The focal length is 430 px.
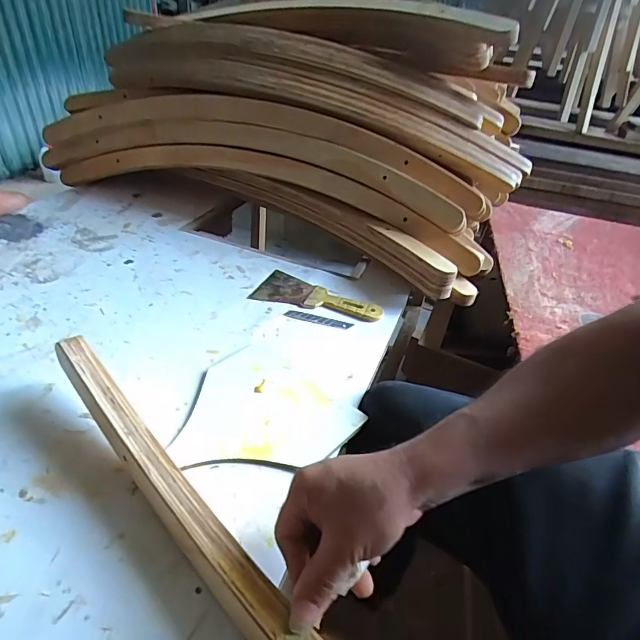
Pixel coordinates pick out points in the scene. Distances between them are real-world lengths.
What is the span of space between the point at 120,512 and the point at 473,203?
0.67 m

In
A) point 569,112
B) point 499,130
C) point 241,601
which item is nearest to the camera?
point 241,601

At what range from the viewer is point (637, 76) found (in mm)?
2119

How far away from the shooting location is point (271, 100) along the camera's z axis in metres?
0.78

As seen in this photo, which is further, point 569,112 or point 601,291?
point 569,112

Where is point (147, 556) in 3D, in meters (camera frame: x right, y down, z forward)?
(-0.140, 0.192, 0.350)

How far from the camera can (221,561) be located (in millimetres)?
314

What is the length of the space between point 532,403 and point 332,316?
373 millimetres

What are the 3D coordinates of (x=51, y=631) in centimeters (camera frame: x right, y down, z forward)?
(-19.0, 22.1, 30.5)

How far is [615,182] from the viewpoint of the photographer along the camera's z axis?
2.00 meters

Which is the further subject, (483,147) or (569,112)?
(569,112)

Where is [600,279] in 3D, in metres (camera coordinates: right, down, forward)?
(0.668, -0.096, 1.026)

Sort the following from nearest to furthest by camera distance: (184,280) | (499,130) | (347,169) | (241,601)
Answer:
(241,601) → (184,280) → (347,169) → (499,130)

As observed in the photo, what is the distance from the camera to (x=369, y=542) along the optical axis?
27.9cm

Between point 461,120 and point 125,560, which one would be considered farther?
point 461,120

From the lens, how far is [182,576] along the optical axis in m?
0.34

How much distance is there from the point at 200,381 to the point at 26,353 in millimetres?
221

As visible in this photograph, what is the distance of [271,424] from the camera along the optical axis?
1.535 ft

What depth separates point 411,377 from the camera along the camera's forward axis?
1025 mm

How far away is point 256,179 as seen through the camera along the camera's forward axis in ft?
2.88

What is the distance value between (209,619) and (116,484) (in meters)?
0.15

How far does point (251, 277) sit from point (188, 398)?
28.1 cm

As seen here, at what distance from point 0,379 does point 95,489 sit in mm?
199
